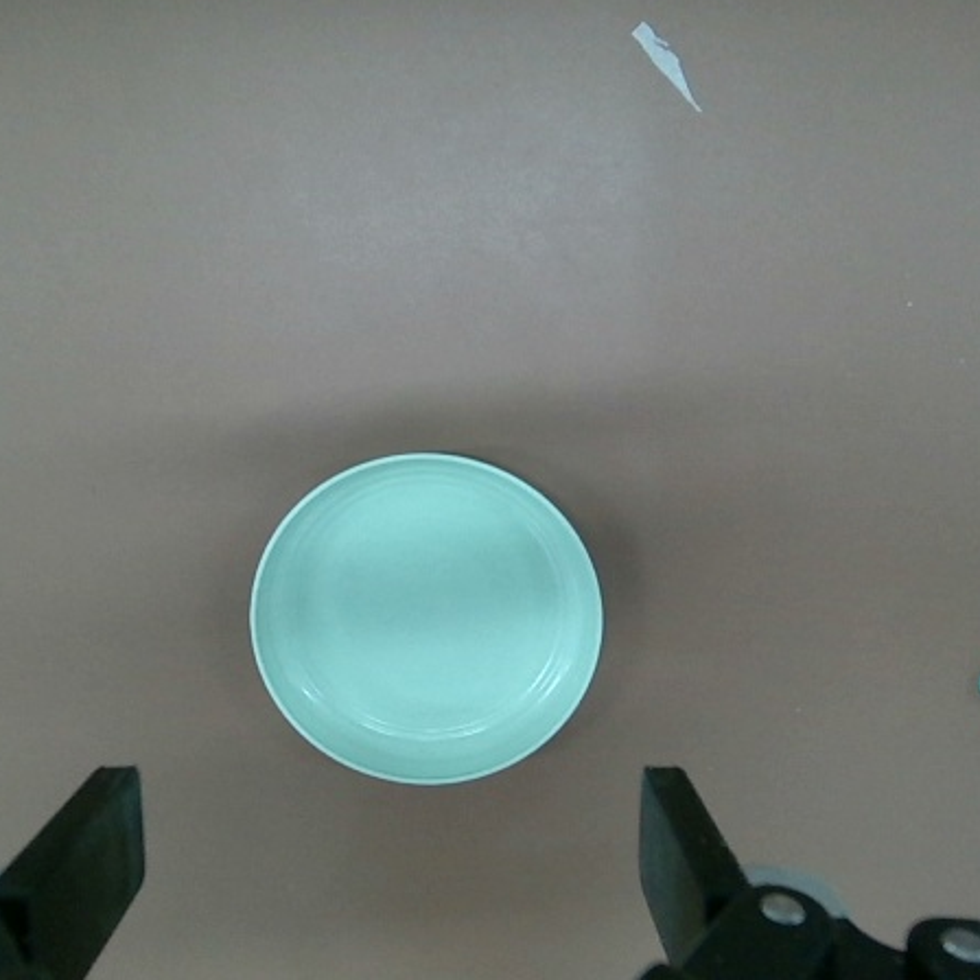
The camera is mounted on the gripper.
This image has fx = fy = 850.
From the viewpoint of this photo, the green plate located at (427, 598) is 49.2 centimetres away.
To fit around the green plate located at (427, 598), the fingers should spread 19.5 centimetres.
